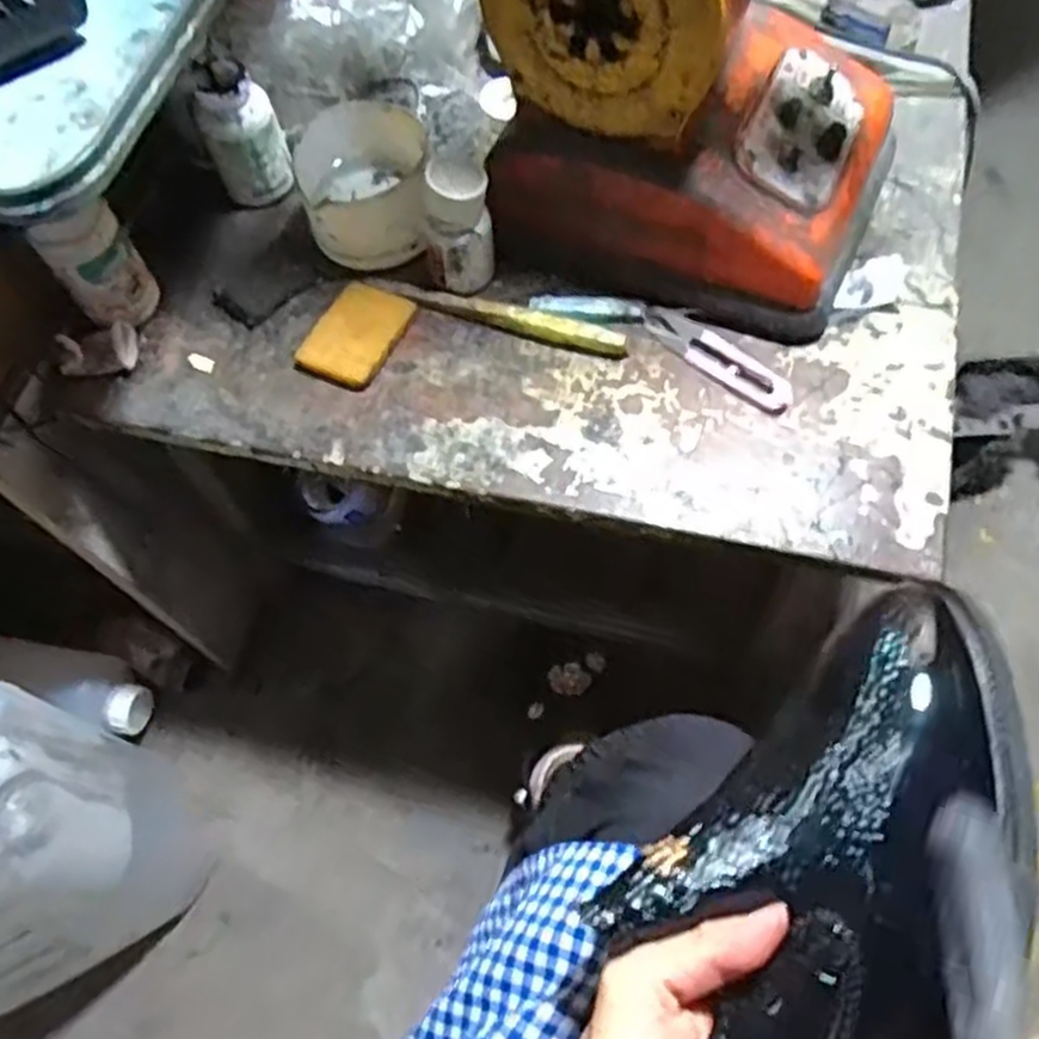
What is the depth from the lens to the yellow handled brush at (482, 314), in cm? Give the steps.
Edge pixels: (364, 282), (627, 348)
Actual size parallel to the image plane ≈ 17.3 cm
Size in pixels = √((627 − 364)² + (348 − 282)²) = 271 px
Focal length ≈ 870 px
Depth = focal length × actual size ÷ size in pixels = 870 × 17.3 ÷ 271 = 55.5 cm
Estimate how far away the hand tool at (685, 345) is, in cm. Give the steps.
Edge pixels: (545, 294), (791, 404)
Actual size parallel to the image plane ≈ 16.9 cm
Size in pixels = √((791 − 545)² + (404 − 294)²) = 269 px
Depth = focal length × actual size ÷ size in pixels = 870 × 16.9 ÷ 269 = 54.7 cm
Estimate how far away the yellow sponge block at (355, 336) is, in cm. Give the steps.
Edge pixels: (384, 290), (325, 380)
Actual size parallel to the image plane ≈ 6.8 cm
Size in pixels = √((384 − 325)² + (380 − 290)²) = 108 px
Depth = focal length × actual size ÷ size in pixels = 870 × 6.8 ÷ 108 = 54.8 cm
